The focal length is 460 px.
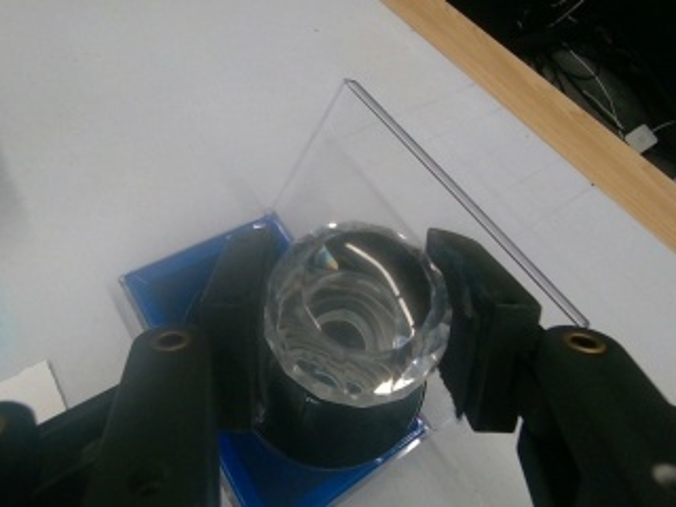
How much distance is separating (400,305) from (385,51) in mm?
339

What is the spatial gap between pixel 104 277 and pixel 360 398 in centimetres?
18.9

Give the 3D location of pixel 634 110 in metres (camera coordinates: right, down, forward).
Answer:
(1.016, -0.490, 1.627)

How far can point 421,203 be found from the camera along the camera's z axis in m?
0.20

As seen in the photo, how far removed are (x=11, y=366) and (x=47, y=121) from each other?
15.7cm

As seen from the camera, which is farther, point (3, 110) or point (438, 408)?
point (3, 110)

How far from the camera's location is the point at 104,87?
0.30 m

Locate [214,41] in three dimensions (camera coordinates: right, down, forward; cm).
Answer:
(-9.5, -16.2, 34.4)

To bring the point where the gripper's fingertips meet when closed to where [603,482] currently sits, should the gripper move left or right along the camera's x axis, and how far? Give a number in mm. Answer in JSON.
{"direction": "right", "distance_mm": 28}

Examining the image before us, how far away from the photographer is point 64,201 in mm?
245

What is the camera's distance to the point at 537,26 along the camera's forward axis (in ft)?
5.22

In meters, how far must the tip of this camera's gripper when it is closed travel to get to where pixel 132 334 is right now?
0.15

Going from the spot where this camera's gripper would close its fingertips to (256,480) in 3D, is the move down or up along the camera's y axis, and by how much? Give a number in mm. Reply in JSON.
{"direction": "down", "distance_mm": 81}

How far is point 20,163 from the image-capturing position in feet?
0.82

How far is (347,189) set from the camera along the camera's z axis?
21.9cm

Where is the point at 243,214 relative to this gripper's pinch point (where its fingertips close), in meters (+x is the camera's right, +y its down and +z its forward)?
(-0.057, -0.031, 0.151)

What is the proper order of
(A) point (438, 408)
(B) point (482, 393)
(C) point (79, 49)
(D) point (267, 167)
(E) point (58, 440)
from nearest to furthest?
1. (E) point (58, 440)
2. (B) point (482, 393)
3. (A) point (438, 408)
4. (D) point (267, 167)
5. (C) point (79, 49)

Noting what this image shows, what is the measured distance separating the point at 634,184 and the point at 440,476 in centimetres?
29.5

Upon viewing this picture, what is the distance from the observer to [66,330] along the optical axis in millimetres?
208

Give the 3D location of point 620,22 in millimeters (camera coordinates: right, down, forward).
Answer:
(980, -806, 1649)

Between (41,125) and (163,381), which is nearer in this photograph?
(163,381)

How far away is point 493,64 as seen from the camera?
1.408 feet

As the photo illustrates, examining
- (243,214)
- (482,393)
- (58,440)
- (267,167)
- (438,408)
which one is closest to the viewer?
(58,440)

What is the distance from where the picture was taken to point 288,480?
18.1 cm

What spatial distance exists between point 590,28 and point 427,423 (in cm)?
192.0

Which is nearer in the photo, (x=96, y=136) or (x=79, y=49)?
(x=96, y=136)

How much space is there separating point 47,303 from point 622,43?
1994 mm
